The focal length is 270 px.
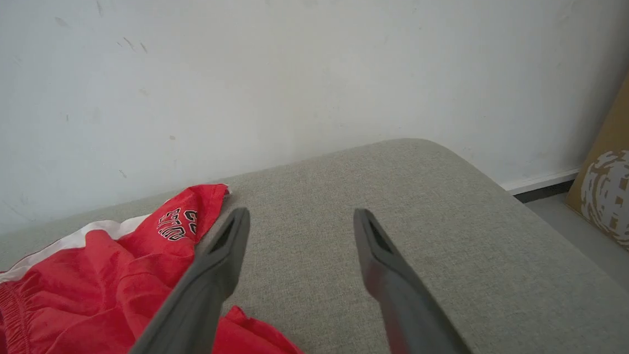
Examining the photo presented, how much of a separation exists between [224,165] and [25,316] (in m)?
0.360

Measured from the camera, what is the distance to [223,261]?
3.07 inches

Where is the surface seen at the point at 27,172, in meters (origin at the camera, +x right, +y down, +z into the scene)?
(-0.545, -0.008, 0.475)

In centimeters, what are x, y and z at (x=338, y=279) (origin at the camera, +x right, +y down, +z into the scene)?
(2.1, 8.9, 23.5)

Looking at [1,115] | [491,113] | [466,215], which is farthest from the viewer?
[491,113]

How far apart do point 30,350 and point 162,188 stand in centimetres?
36.8

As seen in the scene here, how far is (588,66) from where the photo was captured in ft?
1.803

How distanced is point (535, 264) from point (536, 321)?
0.057m

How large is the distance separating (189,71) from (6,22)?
0.262 meters

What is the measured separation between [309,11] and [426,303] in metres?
0.454

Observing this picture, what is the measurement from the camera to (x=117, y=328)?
0.661ft

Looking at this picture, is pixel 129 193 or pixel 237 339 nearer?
pixel 237 339

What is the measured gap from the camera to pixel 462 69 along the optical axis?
511 millimetres

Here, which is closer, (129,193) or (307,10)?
(307,10)

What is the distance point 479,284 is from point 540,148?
60.5cm

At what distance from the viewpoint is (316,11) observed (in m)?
0.419

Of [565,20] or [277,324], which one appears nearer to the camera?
[277,324]

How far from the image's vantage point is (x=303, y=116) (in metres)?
0.511

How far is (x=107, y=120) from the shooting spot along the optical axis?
1.481 ft

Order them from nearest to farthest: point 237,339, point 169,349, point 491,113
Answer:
point 169,349, point 237,339, point 491,113

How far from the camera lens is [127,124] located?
0.462 m

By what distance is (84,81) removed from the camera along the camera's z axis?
41.2 cm

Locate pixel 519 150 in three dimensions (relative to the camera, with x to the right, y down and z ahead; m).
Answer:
(0.477, -0.061, 0.643)
